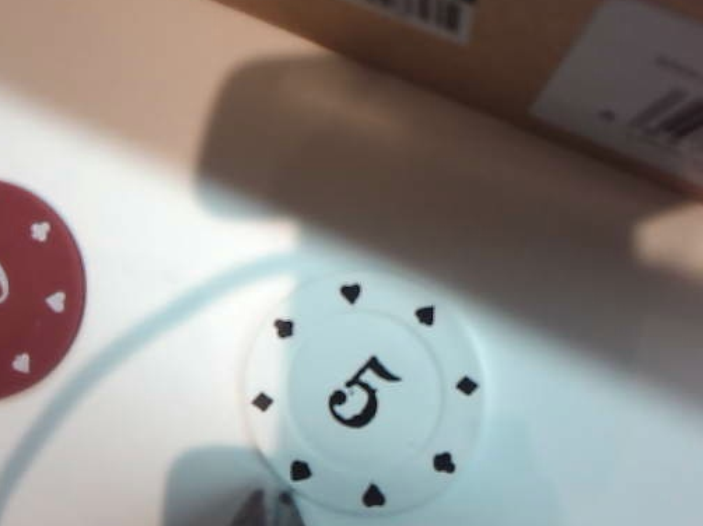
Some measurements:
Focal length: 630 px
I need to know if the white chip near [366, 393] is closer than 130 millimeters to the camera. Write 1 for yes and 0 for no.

1

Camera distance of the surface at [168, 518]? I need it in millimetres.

109 millimeters.

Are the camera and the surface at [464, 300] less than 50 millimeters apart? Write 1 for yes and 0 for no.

0

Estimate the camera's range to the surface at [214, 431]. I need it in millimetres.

108 millimeters.

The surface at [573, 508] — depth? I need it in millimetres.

102 millimeters.

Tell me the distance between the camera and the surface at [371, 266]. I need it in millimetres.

104 millimeters.

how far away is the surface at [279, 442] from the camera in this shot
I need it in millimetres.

107 millimeters.

